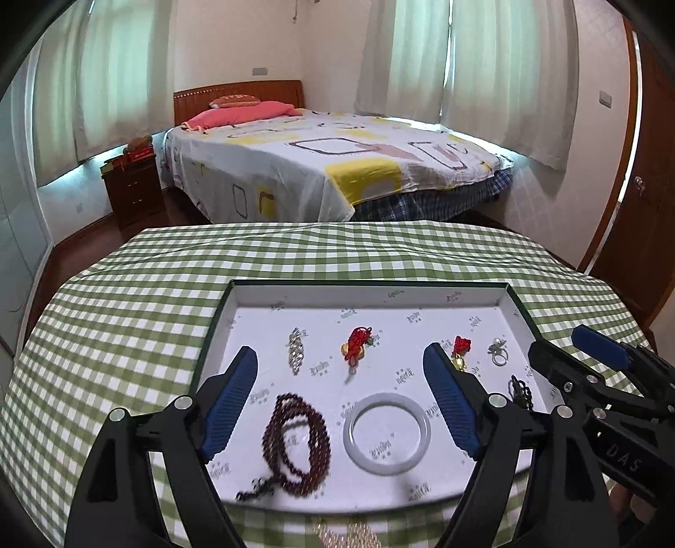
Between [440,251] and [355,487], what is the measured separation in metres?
0.380

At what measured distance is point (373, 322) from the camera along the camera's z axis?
0.269 metres

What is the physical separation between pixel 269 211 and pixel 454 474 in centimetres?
66.9

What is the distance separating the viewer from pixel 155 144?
1.487m

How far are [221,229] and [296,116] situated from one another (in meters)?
1.894

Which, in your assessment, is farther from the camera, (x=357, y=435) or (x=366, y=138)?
(x=366, y=138)

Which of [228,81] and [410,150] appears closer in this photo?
[410,150]

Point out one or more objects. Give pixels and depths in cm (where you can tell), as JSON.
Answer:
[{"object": "red charm", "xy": [460, 347], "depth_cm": 23.9}, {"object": "white bangle", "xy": [386, 434]}, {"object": "tray", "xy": [368, 289], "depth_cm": 27.3}]

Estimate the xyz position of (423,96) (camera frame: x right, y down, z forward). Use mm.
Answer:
(565, -1273, 1374)

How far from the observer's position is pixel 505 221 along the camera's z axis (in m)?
1.479

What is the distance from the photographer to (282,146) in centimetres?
63.8

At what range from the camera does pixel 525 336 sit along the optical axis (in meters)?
0.237

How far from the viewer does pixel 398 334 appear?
25.9 centimetres

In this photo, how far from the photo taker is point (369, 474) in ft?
0.499

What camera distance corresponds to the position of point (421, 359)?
9.29 inches

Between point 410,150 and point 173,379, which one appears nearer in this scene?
point 173,379

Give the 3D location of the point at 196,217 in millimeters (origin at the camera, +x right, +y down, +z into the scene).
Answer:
(-992, -446, 1540)

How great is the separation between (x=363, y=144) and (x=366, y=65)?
1.549 m
